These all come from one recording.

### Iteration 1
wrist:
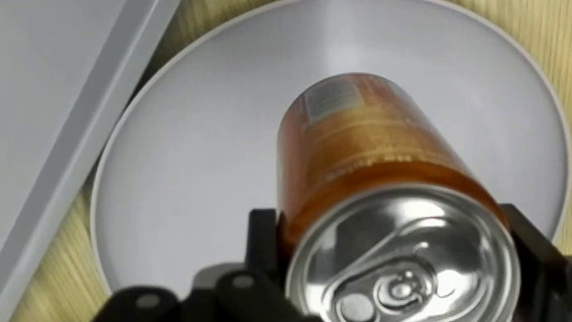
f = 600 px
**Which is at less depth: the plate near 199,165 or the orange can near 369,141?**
The orange can sits closer.


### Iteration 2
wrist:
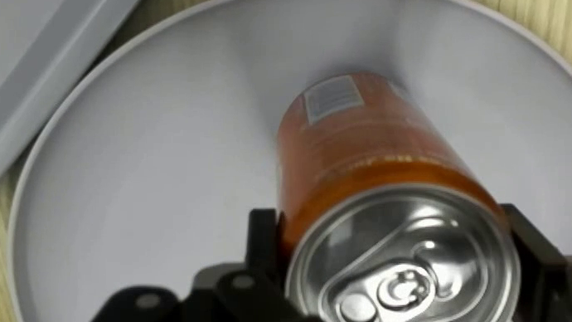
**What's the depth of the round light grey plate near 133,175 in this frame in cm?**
Close to 24.5 cm.


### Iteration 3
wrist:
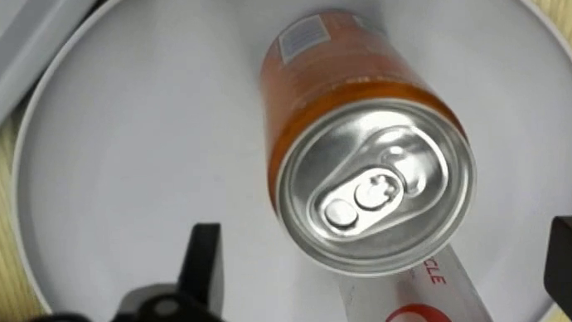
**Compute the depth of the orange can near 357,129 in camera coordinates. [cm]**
The camera is 15.6 cm from the orange can near 357,129.

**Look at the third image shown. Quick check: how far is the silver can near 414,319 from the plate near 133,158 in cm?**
13.7 cm or so.

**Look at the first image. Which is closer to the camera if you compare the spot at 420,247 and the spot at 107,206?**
The spot at 420,247 is closer to the camera.

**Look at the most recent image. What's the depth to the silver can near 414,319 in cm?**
It's about 22.7 cm away.

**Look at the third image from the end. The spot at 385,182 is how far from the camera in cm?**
Estimated at 13.6 cm.

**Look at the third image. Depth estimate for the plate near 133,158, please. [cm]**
26.8 cm from the camera.

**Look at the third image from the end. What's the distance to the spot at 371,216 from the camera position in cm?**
The camera is 13.6 cm from the spot at 371,216.

